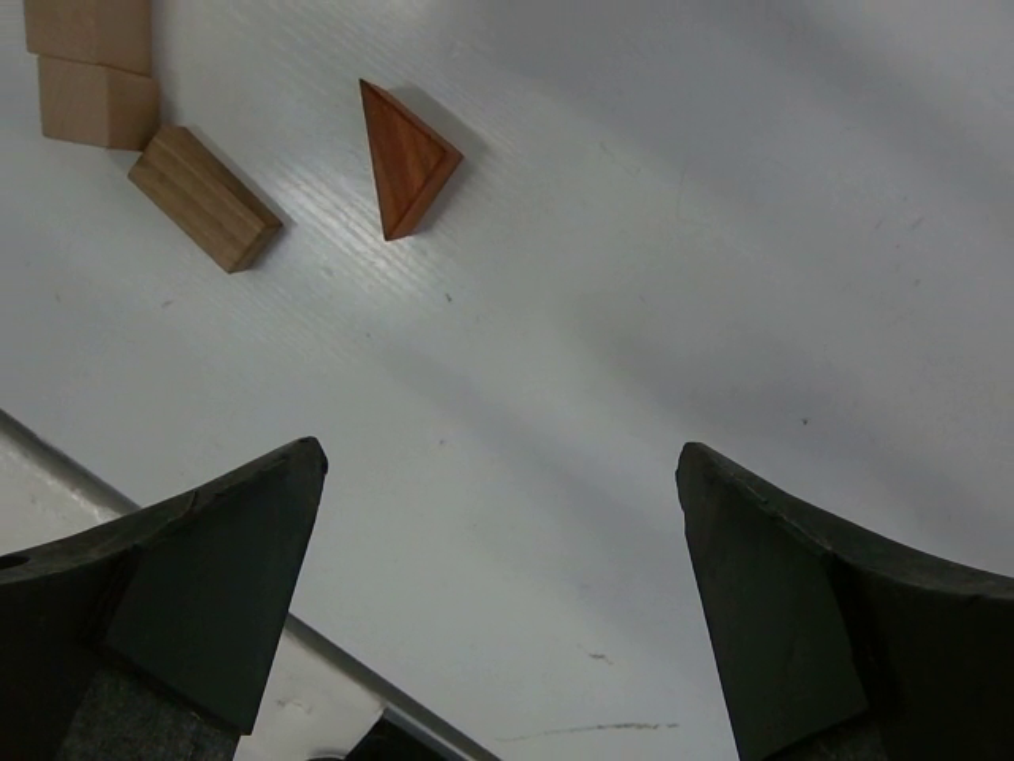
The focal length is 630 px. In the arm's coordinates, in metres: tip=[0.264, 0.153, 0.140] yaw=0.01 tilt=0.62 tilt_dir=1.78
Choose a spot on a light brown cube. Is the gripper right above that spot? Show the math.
Light brown cube: pixel (100, 107)
Going straight down, the gripper lands at: (552, 340)
Gap right in the image ≈ -0.176 m
Gap up in the image ≈ 0.095 m
Image right, in the arm's axes = (cos(yaw), sin(yaw)) = (cos(0.01), sin(0.01)) = (1.000, 0.010)
Image up, in the arm's axes = (-sin(yaw), cos(yaw)) = (-0.010, 1.000)
Move = gap right * image right + gap up * image up = -0.176 * (1.000, 0.010) + 0.095 * (-0.010, 1.000) = (-0.177, 0.093) m
New position = tip + move = (0.264, 0.153) + (-0.177, 0.093) = (0.087, 0.246) m
Length of the move = sqrt((-0.177)^2 + 0.093^2) = 0.200 m
Lined up (within 0.02 m)? 0.200 >= 0.02, so no
